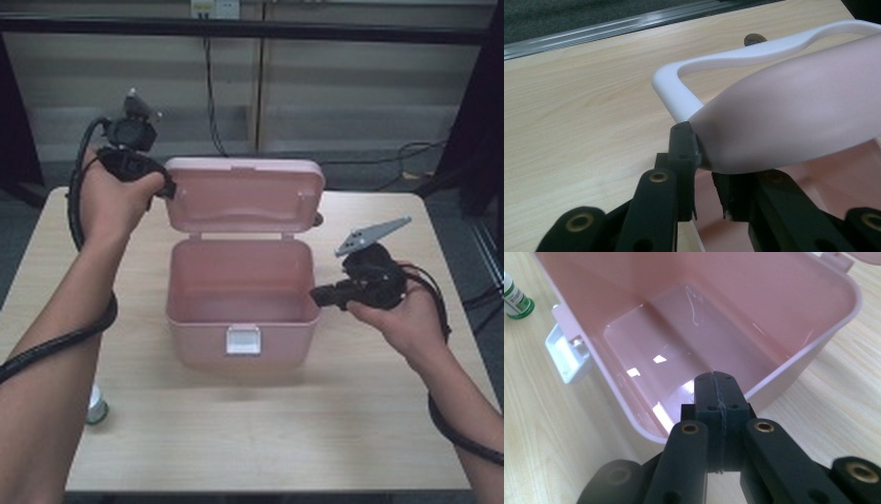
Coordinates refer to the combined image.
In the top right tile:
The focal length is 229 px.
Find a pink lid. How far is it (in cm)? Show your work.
Location: (799, 115)
Edges: (792, 60), (820, 156)
Span in pixels = sqrt((820 - 792)**2 + (156 - 60)**2) = 100 px
Real span ~ 2.8 cm
Distance = focal length * real span / span in pixels = 229 * 2.8 / 100 = 6.4 cm
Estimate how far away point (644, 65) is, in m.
0.38
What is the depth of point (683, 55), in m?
0.40
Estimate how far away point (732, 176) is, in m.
0.08
